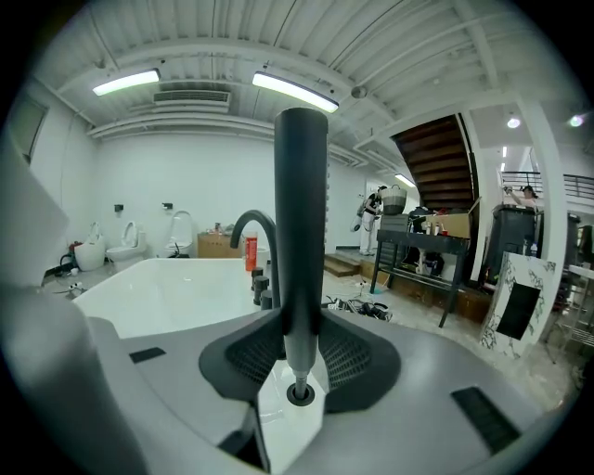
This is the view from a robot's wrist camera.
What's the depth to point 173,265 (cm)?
88.4
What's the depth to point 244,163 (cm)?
341.2
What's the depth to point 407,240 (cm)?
186.2
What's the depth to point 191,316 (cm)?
43.7
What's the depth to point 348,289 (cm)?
261.3
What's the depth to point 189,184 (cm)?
293.2
